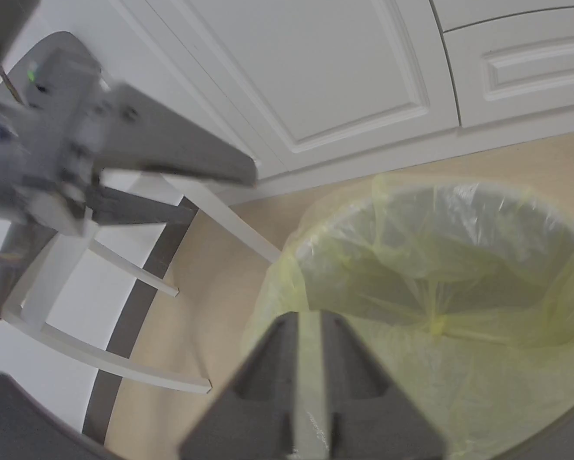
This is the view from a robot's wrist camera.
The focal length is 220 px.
closer to camera (the surface at (396, 236) vs the surface at (162, 264)): surface at (396, 236)
more distant of the surface at (403, 219) / the surface at (149, 260): surface at (149, 260)
depth of the surface at (322, 115) (cm): 39.2
the surface at (252, 193) camera depth (cm): 70.6
the surface at (359, 133) depth estimate (cm): 40.2
distance from the surface at (252, 193) to the surface at (396, 236) (cm): 59.4
